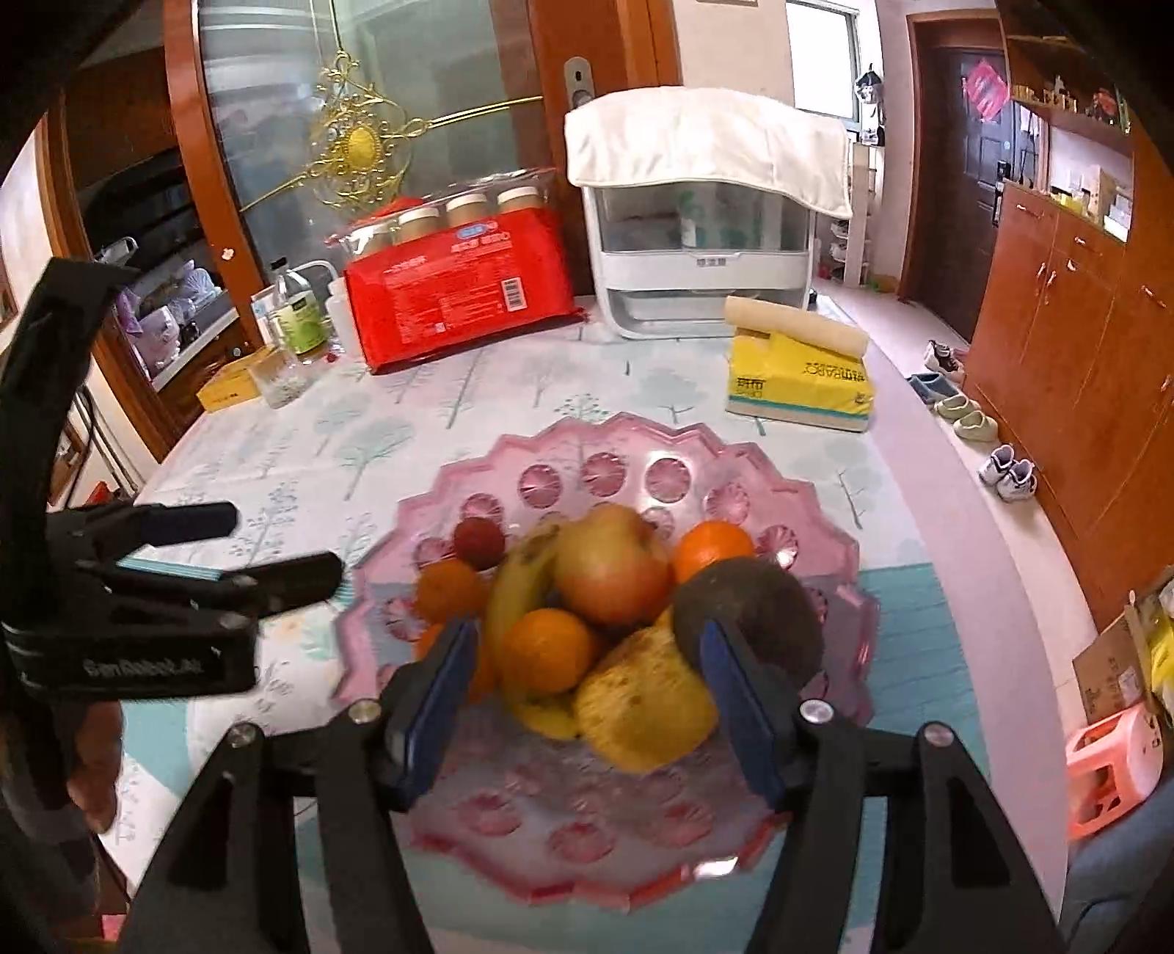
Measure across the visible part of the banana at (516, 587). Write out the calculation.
True size: about 3.3 cm
Edge pixels: (493, 578), (545, 598)
Size in pixels = sqrt((545 - 493)^2 + (598 - 578)^2) = 56 px
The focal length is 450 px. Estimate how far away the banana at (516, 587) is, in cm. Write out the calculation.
Depth = focal length * true size / size in pixels = 450 * 3.3 / 56 = 26.5 cm
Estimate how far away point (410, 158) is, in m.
0.50
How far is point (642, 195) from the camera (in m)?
0.38
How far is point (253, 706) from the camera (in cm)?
24.5
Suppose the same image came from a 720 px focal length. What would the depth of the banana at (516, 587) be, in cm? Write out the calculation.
Depth = focal length * true size / size in pixels = 720 * 3.3 / 56 = 42.4 cm
